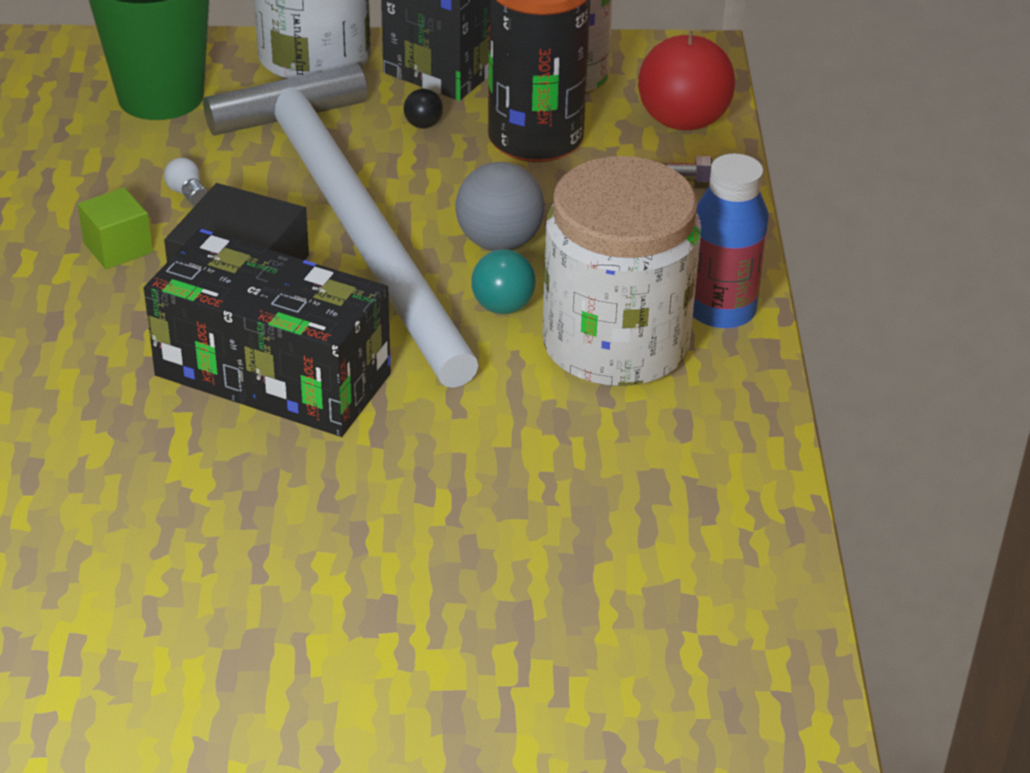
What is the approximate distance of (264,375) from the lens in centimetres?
116.0

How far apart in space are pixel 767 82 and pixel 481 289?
1.963 m

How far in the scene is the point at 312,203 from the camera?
1335 millimetres

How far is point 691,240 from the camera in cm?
115.8

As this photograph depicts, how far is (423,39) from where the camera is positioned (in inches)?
55.64

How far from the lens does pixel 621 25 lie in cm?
322.5

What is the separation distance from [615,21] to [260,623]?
230.6 centimetres

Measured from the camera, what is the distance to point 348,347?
3.723ft

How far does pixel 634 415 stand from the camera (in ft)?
3.888

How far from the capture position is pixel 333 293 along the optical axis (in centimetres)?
115.5

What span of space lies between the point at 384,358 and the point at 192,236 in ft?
0.438

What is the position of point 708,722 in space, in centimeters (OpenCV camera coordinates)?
(9.7, 16.8, 101.4)

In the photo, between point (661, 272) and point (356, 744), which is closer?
point (356, 744)

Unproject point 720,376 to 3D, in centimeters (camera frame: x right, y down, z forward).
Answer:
(12.3, -0.6, 121.2)

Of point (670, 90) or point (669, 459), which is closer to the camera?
point (669, 459)

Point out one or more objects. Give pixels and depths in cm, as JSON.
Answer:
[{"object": "block", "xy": [115, 228], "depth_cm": 126.3}, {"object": "ball", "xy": [499, 206], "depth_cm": 126.0}]

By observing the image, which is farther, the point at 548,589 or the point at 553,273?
the point at 553,273
